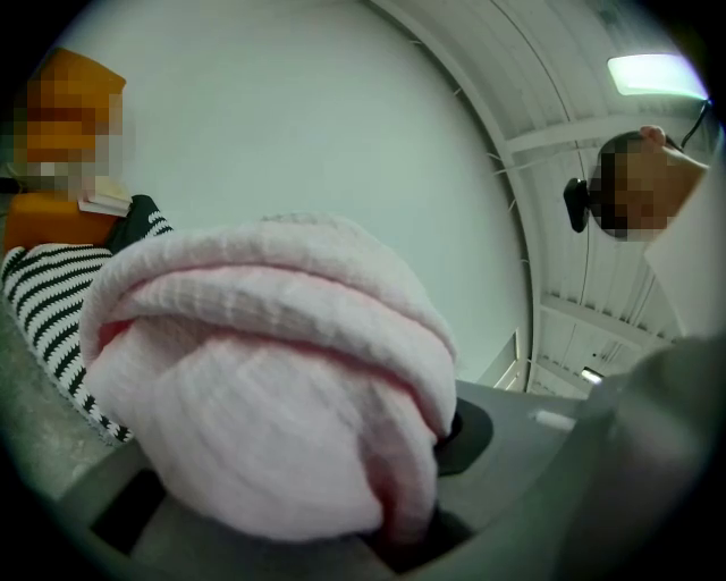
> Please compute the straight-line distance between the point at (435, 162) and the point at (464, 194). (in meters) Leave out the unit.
0.333
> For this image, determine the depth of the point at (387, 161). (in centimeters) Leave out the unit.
83.4
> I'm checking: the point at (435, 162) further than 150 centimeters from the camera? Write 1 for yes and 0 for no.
0
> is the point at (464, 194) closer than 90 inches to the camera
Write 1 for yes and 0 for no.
1
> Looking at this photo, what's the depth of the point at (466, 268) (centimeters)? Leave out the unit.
123.9
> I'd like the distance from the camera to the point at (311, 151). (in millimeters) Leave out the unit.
690
